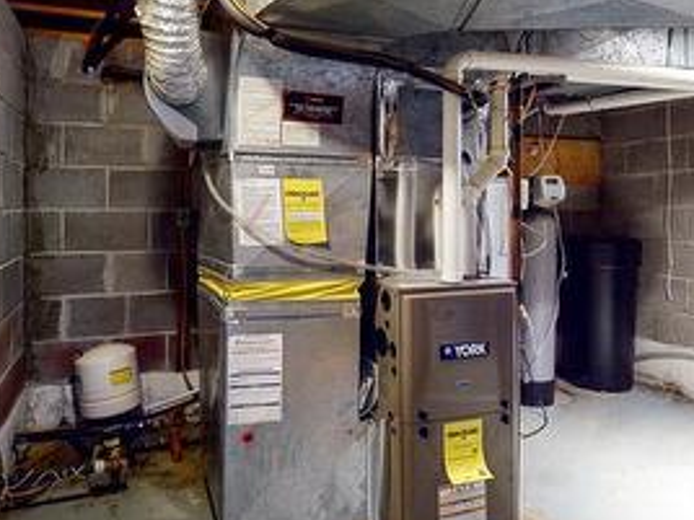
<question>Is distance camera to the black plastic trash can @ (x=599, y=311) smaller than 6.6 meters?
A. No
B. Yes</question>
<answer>B.</answer>
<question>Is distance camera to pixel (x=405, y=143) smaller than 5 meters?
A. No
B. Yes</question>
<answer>B.</answer>
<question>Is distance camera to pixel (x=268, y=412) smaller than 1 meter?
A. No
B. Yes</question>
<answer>A.</answer>
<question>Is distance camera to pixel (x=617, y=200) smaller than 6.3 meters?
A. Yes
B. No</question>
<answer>A.</answer>
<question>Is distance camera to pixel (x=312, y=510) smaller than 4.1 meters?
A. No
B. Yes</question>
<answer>B.</answer>
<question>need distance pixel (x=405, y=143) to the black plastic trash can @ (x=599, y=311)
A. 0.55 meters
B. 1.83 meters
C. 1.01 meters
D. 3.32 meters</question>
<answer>B.</answer>
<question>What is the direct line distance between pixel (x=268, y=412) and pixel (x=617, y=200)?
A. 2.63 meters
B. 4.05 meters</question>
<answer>A.</answer>
